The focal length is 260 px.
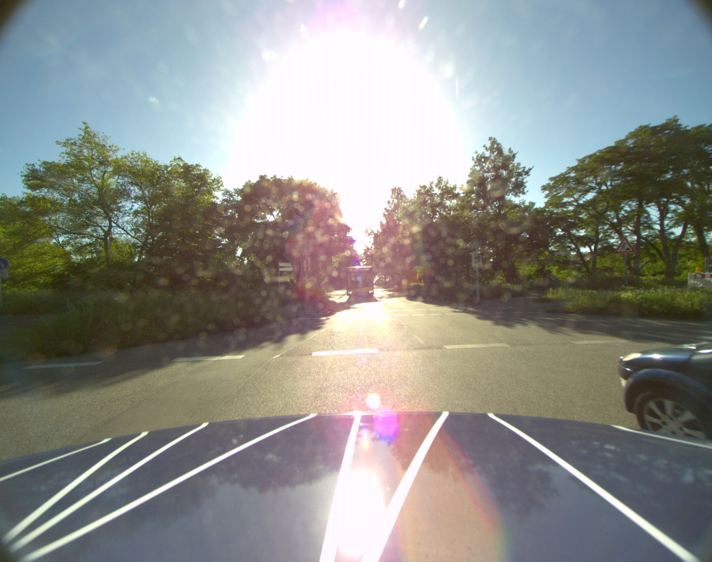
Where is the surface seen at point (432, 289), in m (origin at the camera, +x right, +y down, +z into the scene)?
(6.88, 0.81, 22.71)

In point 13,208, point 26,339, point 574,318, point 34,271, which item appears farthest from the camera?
point 34,271

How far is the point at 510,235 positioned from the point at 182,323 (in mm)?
26131

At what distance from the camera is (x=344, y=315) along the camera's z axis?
492 inches

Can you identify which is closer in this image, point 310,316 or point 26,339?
point 26,339

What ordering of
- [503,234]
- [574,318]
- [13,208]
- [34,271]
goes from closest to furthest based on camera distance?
[574,318]
[13,208]
[34,271]
[503,234]

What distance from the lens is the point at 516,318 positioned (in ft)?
31.8

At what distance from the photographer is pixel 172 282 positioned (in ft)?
60.8

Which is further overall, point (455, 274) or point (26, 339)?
point (455, 274)

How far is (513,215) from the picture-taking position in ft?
91.4

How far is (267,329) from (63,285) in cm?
2114

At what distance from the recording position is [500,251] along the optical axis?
37242mm

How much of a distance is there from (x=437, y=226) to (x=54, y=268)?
29.8m

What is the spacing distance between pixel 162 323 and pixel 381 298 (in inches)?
668

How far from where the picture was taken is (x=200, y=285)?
18825mm

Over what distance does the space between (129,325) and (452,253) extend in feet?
70.3

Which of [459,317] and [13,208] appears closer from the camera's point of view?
[459,317]

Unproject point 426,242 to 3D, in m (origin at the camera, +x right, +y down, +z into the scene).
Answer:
(6.23, -3.42, 22.50)

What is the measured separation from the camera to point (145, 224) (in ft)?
62.7

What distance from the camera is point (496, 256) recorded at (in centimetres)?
3906

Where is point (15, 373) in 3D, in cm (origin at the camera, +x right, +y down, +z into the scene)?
(-731, 200, 559)

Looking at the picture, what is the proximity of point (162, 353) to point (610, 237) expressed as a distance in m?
44.7

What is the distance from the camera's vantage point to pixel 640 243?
1003 inches
